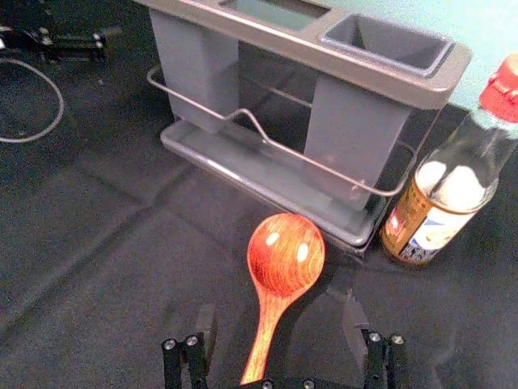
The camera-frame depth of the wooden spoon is 257 mm.
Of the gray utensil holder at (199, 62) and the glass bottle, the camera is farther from the gray utensil holder.
